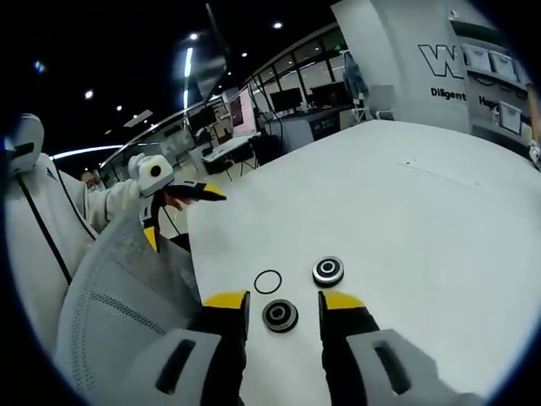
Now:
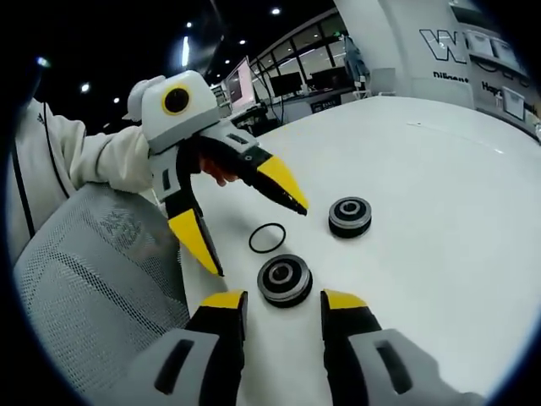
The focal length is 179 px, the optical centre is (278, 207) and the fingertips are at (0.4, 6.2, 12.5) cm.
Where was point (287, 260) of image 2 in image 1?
[282, 304]
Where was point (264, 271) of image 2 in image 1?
[266, 310]
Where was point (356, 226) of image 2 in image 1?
[332, 280]
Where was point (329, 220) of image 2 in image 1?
[313, 275]
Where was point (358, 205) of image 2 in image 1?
[334, 265]
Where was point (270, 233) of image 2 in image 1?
[270, 278]
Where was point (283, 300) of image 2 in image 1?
[279, 329]
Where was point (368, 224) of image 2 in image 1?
[342, 277]
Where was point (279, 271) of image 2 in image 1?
[276, 311]
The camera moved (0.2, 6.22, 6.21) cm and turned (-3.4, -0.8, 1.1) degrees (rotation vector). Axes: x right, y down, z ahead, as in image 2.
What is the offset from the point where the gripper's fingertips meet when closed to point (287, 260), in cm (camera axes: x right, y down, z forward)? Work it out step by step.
In image 1: (282, 304)
Lens distortion: too large to triangulate
Estimated depth ≈ 13.8 cm
Right of the camera = (x - centre x) * depth / focal length = (287 - 278) * 13.8 / 179 = 0.7 cm
Down from the camera = (y - centre y) * depth / focal length = (260 - 207) * 13.8 / 179 = 4.1 cm
Offset = (right, down, depth) - fingertips = (0.7, 4.1, 13.8) - (0.4, 6.2, 12.5) = (0.3, -2.1, 1.3) cm
Between the fingers? no
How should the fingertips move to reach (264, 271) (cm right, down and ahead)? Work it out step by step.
In image 1: (266, 310)
Lens distortion: too large to triangulate
Estimated depth ≈ 13.7 cm
Right of the camera ≈ -1.2 cm
Down from the camera ≈ 5.1 cm
Offset = (right, down, depth) - fingertips = (-1.2, 5.1, 13.7) - (0.4, 6.2, 12.5) = (-1.6, -1.1, 1.2) cm
Between the fingers? maybe
